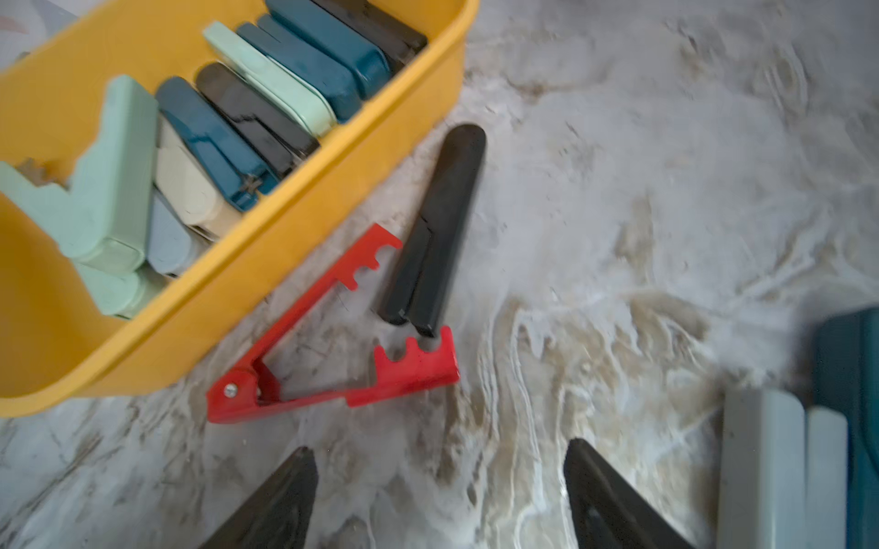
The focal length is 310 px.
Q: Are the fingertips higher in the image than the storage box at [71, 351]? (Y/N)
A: N
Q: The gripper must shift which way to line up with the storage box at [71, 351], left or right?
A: left
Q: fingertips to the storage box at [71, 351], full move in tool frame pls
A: left by 0.223 m, then down by 0.031 m, then forward by 0.089 m
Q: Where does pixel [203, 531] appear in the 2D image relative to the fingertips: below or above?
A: below
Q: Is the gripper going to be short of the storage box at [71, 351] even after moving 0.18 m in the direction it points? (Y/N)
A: N
